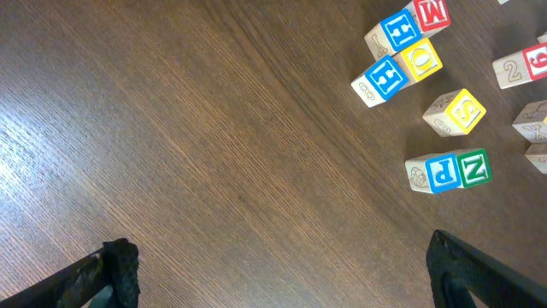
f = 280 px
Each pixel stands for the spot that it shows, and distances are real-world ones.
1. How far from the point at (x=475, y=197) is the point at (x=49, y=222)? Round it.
roughly 39 cm
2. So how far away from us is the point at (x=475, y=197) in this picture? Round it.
roughly 28 cm
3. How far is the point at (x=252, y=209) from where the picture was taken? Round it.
roughly 25 cm
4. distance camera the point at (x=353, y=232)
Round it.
roughly 26 cm
